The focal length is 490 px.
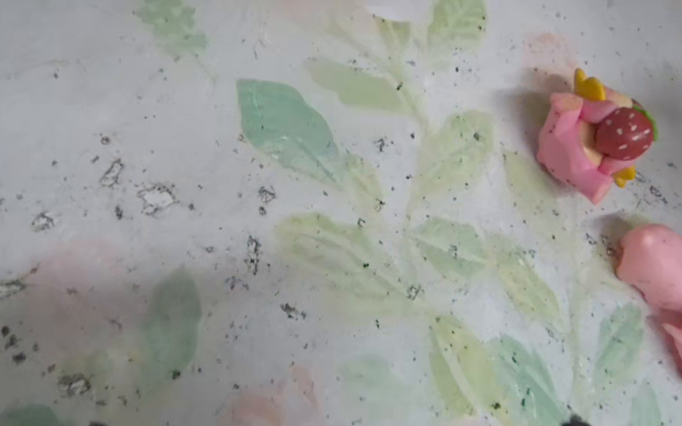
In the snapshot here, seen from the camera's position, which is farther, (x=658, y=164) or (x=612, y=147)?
(x=658, y=164)

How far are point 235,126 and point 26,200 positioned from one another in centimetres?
7.0

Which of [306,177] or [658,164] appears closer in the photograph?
[306,177]

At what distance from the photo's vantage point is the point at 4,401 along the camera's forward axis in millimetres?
136

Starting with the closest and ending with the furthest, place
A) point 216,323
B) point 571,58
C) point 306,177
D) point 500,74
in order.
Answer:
point 216,323 < point 306,177 < point 500,74 < point 571,58

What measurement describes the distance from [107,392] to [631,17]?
0.348 m

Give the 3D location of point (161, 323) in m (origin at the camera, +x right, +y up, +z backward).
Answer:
(-0.056, -0.031, -0.156)

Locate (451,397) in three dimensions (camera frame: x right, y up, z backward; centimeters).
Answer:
(4.1, -6.3, -18.8)

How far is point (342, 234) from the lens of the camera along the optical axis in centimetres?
18.9

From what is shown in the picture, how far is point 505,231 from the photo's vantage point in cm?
22.1

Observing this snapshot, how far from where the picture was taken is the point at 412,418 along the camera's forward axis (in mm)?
180

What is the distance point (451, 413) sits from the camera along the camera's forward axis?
0.613ft

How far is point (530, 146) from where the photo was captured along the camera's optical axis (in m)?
0.243

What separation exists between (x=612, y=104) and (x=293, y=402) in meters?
0.175

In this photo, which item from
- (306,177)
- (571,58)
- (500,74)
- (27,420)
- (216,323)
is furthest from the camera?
(571,58)

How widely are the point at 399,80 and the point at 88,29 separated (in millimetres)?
127

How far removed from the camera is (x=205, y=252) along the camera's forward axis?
0.549 feet

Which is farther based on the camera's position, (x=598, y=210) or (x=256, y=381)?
(x=598, y=210)

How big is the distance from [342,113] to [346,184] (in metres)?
0.030

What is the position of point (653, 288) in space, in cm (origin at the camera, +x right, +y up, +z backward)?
(14.4, -3.2, -23.0)

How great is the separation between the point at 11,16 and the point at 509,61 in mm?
220

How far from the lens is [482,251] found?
0.698 ft

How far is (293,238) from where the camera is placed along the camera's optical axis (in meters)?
0.181
